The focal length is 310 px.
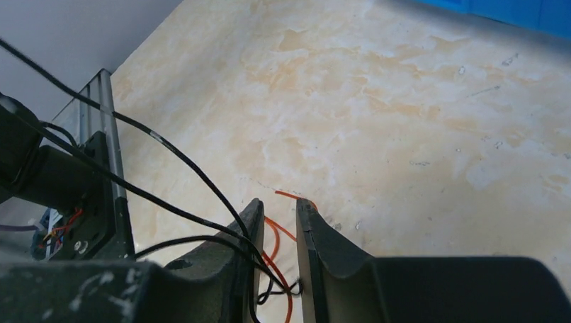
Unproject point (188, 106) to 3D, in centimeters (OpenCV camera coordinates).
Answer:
(-11.3, -6.4, 35.6)

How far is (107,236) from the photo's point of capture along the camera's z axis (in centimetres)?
31.0

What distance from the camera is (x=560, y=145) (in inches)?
5.78

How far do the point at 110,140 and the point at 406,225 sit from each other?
402 mm

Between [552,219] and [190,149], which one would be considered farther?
[190,149]

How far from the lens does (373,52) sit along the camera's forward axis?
24.0 cm

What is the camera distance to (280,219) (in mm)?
216

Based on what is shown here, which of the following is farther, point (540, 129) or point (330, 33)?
point (330, 33)

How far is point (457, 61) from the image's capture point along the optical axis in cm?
19.7

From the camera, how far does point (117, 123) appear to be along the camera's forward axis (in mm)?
437

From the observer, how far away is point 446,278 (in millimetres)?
32

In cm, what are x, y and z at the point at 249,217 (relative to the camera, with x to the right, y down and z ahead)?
(-1.4, 2.1, 11.5)

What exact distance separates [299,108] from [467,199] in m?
0.14

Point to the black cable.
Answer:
(176, 151)

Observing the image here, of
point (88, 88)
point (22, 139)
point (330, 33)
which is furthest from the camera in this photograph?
point (88, 88)

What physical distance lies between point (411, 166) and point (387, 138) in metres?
0.03

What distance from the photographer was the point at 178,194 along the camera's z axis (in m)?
0.29

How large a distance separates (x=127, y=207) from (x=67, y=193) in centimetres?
7.6
